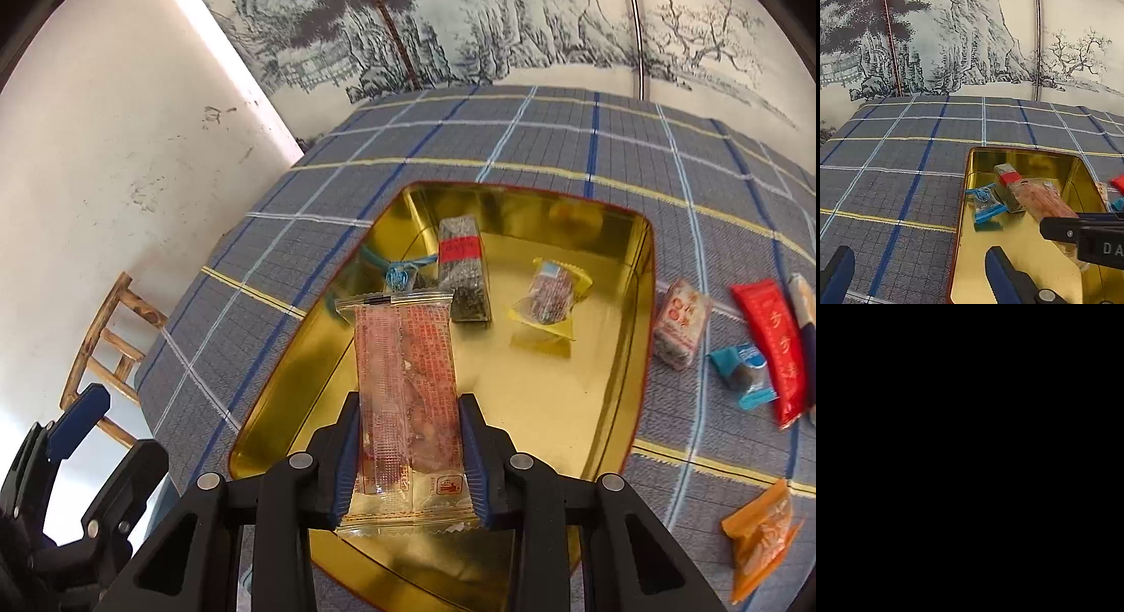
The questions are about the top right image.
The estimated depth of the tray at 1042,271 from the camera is 22cm.
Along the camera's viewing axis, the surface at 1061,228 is 16cm out.
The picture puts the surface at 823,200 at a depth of 30cm.
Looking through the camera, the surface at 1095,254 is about 10cm away.
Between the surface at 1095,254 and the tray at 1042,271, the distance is 15cm.
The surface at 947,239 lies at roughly 26cm from the camera.
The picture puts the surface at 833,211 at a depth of 28cm.
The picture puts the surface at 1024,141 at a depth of 47cm.
